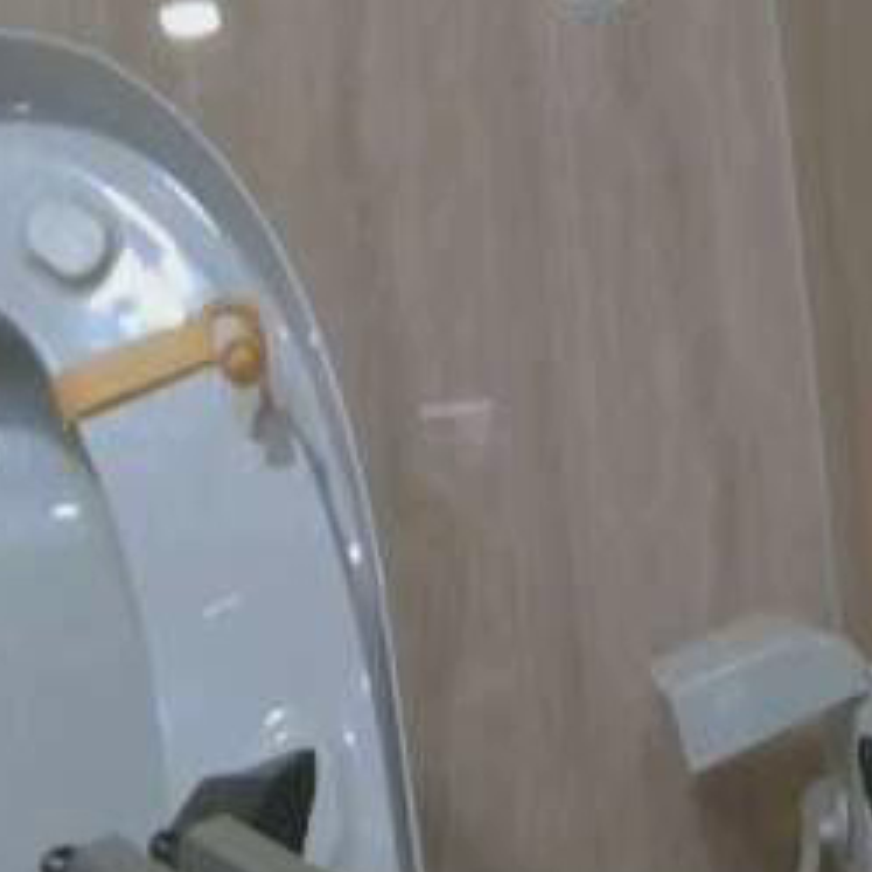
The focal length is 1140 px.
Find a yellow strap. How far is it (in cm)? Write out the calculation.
Position in the image: (225, 337)
Opposite edges: (54, 382), (264, 339)
Span in pixels = √((264 − 54)² + (382 − 339)²) = 214 px
Physical span ≈ 8.7 cm
Distance = focal length × physical span / span in pixels = 1140 × 8.7 / 214 = 46.3 cm
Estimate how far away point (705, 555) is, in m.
0.744
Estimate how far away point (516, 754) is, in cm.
72.1
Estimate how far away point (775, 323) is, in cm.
77.0
